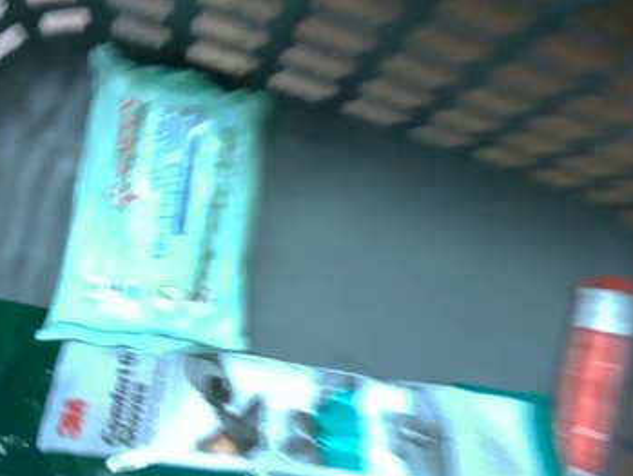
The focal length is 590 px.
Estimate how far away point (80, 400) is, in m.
0.233
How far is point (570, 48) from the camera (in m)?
0.196
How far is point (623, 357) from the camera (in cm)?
34.7
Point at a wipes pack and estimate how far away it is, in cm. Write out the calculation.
Position in the image: (151, 286)
Edge pixels: (140, 349), (194, 72)
Size in the image = √((194 − 140)² + (349 − 72)²) = 282 px
Physical size ≈ 12.1 cm
Distance from the camera = focal length × physical size / size in the image = 590 × 12.1 / 282 = 25.3 cm
